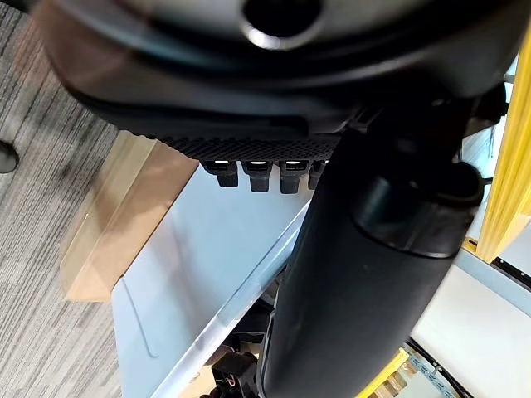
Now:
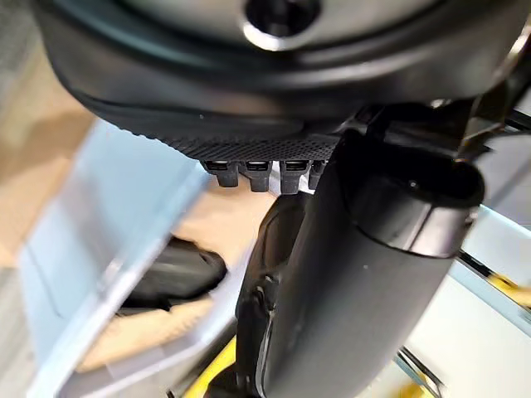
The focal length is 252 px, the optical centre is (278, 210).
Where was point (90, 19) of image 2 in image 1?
on the gripper
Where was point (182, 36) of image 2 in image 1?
on the gripper
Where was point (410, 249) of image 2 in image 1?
on the gripper
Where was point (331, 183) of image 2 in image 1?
on the gripper
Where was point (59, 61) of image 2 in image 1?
on the gripper
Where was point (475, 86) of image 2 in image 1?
on the gripper
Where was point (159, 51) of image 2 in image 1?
on the gripper
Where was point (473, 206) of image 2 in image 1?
on the gripper
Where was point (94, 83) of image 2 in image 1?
on the gripper
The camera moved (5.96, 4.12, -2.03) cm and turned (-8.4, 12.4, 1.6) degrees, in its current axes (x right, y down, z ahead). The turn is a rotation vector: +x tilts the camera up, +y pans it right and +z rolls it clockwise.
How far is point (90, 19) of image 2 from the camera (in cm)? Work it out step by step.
Match in image 1: it moves with the camera, so can't triangulate
Depth ≈ 3.8 cm
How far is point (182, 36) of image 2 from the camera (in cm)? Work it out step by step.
Match in image 1: it moves with the camera, so can't triangulate
Depth ≈ 4.0 cm
